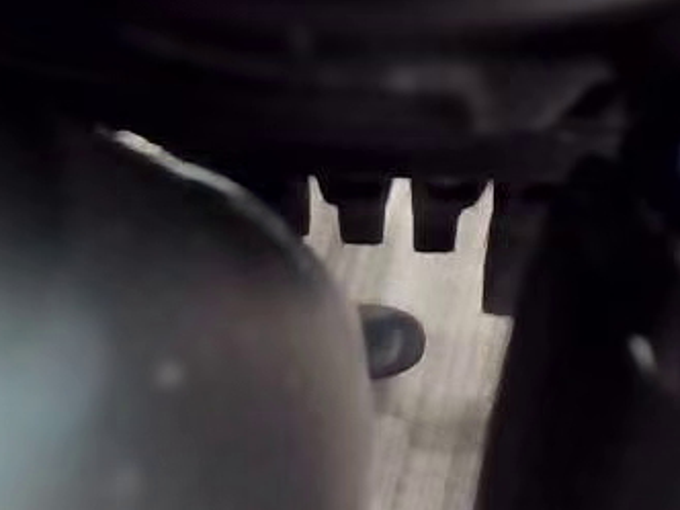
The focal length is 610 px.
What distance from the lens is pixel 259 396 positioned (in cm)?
7.7

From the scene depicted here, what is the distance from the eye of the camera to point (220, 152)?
68 mm

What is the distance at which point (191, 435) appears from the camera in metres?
0.067

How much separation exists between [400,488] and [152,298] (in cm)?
59.7

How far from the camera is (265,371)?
0.079 m

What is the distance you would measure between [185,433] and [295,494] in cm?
2.0

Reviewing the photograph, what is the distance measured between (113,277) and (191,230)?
0.012 m

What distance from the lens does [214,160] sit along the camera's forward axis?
0.241 feet

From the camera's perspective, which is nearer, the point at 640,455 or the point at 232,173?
the point at 640,455

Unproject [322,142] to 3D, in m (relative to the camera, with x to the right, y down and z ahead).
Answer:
(-0.002, -0.011, 0.062)

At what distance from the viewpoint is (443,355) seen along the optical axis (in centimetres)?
62.4

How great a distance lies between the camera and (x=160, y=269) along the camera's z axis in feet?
0.230

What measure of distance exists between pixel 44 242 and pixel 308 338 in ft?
0.123

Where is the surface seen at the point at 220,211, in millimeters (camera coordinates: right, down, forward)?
(-15, -5, 79)

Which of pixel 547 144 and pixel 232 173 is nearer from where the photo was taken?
pixel 547 144

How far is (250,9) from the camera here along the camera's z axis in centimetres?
5.0

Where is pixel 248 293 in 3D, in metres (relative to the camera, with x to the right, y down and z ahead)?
(-0.011, 0.005, 0.078)

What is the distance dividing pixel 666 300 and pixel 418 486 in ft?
2.018

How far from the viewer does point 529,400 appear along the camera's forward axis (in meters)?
0.058

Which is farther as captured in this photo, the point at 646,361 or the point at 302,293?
the point at 302,293
